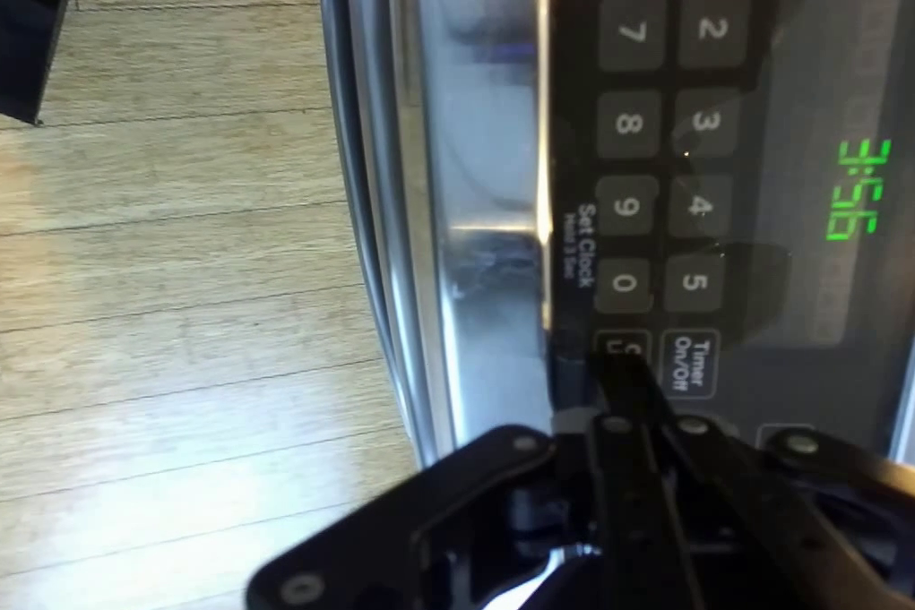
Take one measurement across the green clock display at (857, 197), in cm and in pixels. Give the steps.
Physical span ≈ 2.3 cm
Edges: (851, 238), (866, 139)
Apparent span = √((866 − 851)² + (238 − 139)²) = 100 px
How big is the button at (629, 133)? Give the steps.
Physical span ≈ 1.4 cm
Edges: (629, 91), (629, 158)
Apparent span = 158 − 91 = 67 px
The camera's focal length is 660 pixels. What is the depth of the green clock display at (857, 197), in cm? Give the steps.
Distance from the camera = focal length × physical span ÷ apparent span = 660 × 2.3 ÷ 100 = 15.2 cm
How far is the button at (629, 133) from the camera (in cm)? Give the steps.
Distance from the camera = focal length × physical span ÷ apparent span = 660 × 1.4 ÷ 67 = 13.8 cm
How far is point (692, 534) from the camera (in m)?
0.108
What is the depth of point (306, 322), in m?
1.069
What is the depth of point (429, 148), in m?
0.150
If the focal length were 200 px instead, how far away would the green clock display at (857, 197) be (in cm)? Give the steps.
Distance from the camera = focal length × physical span ÷ apparent span = 200 × 2.3 ÷ 100 = 4.6 cm
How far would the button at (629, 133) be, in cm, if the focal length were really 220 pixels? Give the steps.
Distance from the camera = focal length × physical span ÷ apparent span = 220 × 1.4 ÷ 67 = 4.6 cm
